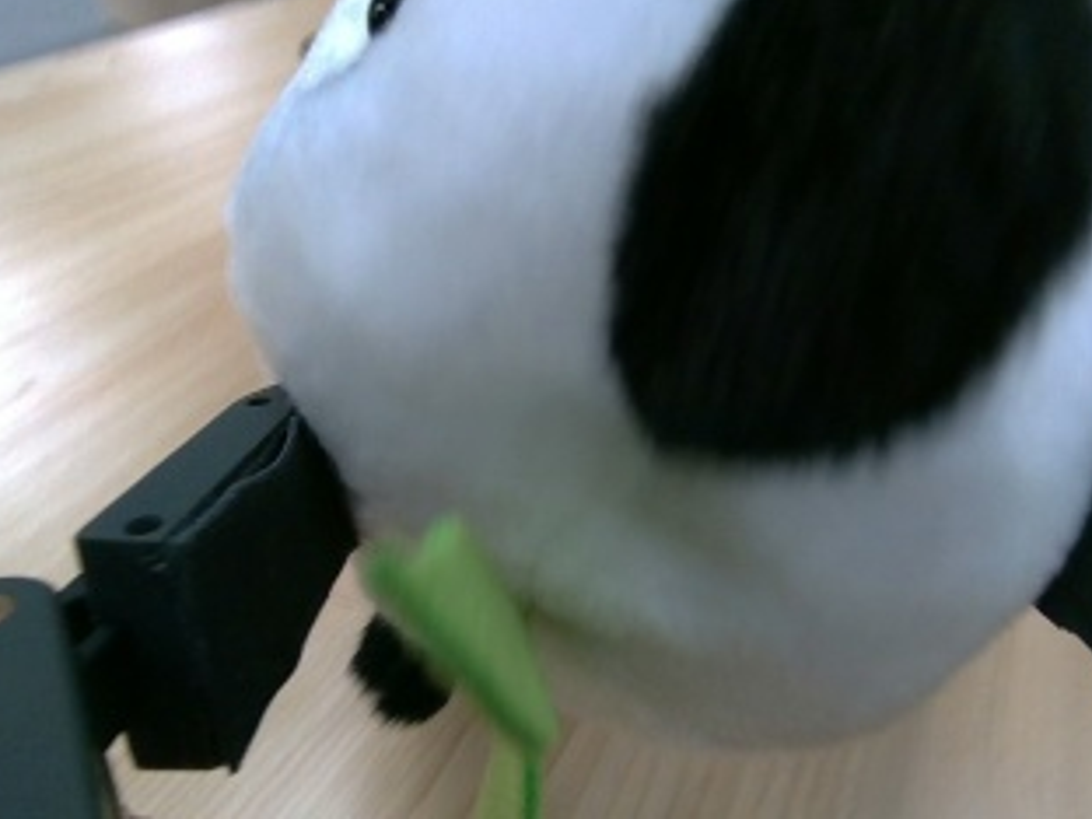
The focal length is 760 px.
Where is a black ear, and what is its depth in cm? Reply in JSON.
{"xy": [862, 194], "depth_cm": 6.7}
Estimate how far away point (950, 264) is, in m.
0.07
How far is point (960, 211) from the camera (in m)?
0.07
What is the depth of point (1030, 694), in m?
0.18
